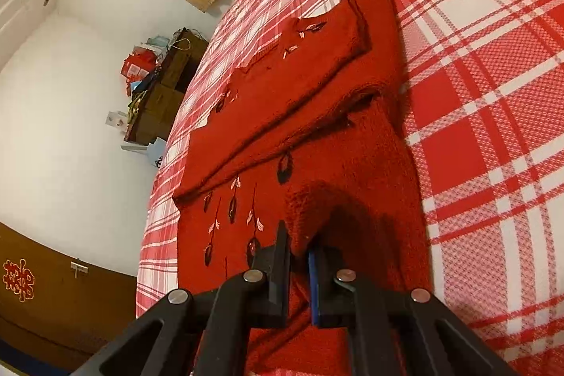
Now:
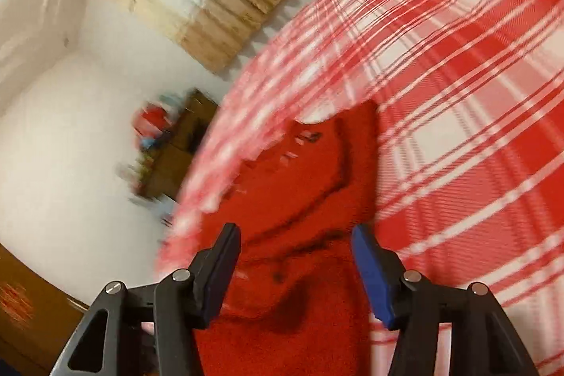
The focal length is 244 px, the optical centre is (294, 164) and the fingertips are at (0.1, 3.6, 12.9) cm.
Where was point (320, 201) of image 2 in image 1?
[331, 76]
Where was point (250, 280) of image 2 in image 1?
[245, 186]
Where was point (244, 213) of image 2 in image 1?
[239, 116]
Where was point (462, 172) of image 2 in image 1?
[503, 33]
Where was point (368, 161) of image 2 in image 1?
[389, 30]
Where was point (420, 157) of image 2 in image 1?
[451, 23]
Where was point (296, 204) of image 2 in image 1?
[301, 88]
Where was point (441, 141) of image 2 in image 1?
[473, 9]
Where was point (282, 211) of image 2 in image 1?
[284, 100]
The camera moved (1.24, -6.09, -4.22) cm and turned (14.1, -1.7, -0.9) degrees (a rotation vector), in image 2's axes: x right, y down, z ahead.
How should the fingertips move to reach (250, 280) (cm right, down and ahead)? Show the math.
Match in image 1: (245, 186)
Lens distortion: too large to triangulate
Depth by eye ≈ 27.2 cm
Right of the camera ≈ -5.4 cm
Down from the camera ≈ 14.2 cm
From the fingertips = (right, down, depth) - fingertips = (-5.4, 14.2, 27.2) - (0.1, 3.6, 12.9) = (-5.5, 10.6, 14.3) cm
Between the fingers? no
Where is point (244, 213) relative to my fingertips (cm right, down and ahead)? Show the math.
Match in image 1: (239, 116)
Lens distortion: too large to triangulate
Depth by eye ≈ 36.0 cm
Right of the camera ≈ -7.5 cm
Down from the camera ≈ 7.4 cm
From the fingertips = (right, down, depth) - fingertips = (-7.5, 7.4, 36.0) - (0.1, 3.6, 12.9) = (-7.6, 3.8, 23.1) cm
Between the fingers? no
